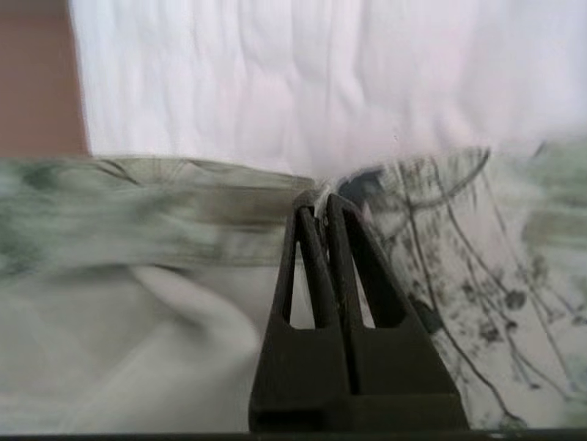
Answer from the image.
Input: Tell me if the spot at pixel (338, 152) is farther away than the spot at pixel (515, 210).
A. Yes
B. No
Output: A. Yes
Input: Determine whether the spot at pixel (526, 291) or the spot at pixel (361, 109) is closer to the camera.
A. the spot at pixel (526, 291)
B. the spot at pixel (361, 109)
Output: A. the spot at pixel (526, 291)
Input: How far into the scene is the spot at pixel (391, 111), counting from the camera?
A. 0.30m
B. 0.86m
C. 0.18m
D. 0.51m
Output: C. 0.18m
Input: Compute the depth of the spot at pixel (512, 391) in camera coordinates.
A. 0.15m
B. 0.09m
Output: A. 0.15m
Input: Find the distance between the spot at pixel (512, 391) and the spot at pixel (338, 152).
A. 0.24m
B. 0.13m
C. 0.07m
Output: B. 0.13m
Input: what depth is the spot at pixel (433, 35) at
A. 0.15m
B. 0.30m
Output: A. 0.15m
